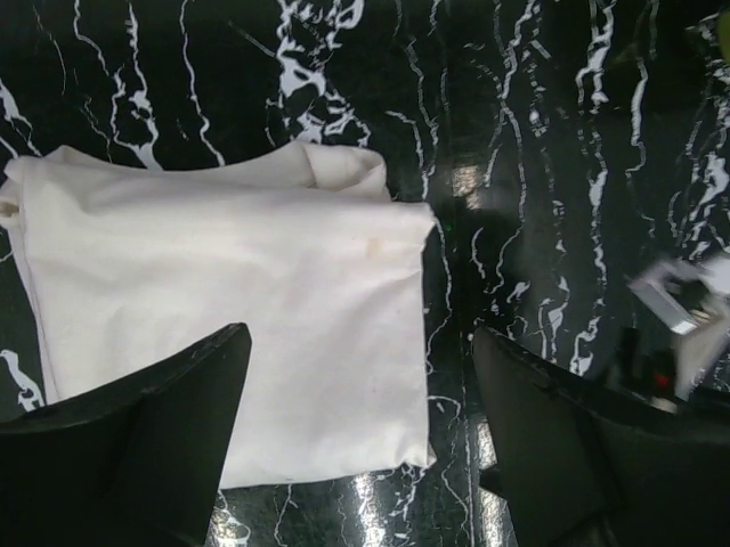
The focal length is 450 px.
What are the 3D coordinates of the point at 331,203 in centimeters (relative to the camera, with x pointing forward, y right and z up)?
(26.4, -2.1, 4.4)

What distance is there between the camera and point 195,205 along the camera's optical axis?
24.5 centimetres

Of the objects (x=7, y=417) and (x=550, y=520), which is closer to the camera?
(x=550, y=520)

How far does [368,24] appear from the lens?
27.3cm

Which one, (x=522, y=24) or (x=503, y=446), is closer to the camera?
(x=503, y=446)

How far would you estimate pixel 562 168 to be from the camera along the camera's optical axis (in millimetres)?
339

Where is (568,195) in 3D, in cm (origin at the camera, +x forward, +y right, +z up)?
(34.7, 15.8, 6.5)

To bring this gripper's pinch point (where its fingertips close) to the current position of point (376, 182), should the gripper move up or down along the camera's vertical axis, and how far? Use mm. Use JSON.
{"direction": "up", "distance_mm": 79}

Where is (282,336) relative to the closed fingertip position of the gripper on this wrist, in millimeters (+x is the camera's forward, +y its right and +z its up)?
(118, -49, -16)

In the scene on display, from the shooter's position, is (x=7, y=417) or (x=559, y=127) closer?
(x=7, y=417)

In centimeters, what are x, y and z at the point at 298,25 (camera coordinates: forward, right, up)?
(26.3, -4.1, 15.0)

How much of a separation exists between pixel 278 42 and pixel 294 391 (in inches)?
8.20

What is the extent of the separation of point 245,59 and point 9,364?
0.768 feet

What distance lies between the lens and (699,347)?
0.765 feet

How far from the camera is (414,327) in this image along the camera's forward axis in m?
0.287

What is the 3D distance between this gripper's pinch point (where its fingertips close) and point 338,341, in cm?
12.8

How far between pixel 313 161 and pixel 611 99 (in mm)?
235

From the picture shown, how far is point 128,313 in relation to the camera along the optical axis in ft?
0.818

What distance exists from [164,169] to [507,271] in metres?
0.254

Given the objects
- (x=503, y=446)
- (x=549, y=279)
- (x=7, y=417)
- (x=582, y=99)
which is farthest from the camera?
(x=549, y=279)

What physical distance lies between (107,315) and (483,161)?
26.1 centimetres

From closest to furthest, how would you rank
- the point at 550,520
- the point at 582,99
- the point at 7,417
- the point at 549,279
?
the point at 550,520 → the point at 7,417 → the point at 582,99 → the point at 549,279

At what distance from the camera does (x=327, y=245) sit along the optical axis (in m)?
0.273

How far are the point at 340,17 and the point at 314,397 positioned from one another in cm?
23.0

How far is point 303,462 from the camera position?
0.881ft

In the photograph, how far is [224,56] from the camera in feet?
0.842

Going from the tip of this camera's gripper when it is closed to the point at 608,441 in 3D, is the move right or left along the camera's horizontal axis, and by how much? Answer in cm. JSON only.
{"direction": "right", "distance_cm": 3.8}
